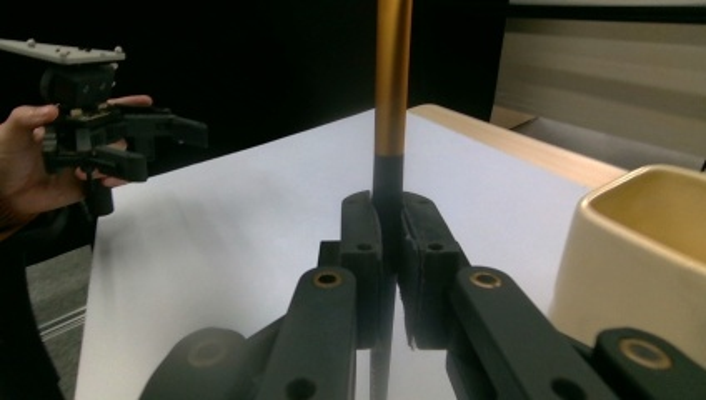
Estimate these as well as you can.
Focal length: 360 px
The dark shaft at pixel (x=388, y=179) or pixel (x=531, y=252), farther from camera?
pixel (x=531, y=252)

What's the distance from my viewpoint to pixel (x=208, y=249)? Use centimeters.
38.2 cm

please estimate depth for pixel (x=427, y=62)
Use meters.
1.126 m

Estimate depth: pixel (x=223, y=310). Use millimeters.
307 mm

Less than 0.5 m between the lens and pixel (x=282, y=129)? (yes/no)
no

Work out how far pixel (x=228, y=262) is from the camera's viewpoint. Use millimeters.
359 mm

